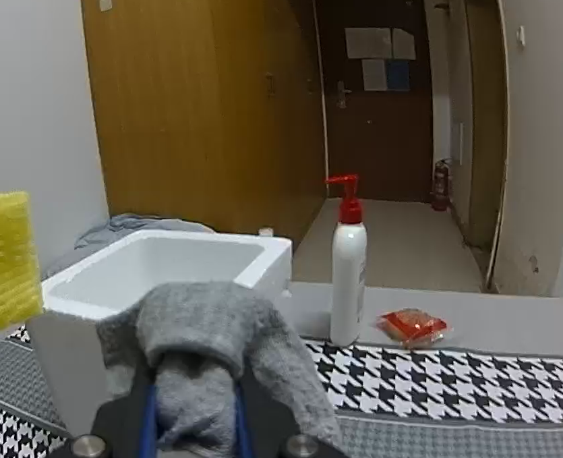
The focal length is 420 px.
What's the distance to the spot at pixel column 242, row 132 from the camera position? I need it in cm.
around 162.3 centimeters
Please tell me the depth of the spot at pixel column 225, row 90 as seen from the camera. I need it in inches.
around 56.9 inches
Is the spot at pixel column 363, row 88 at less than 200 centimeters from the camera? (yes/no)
no
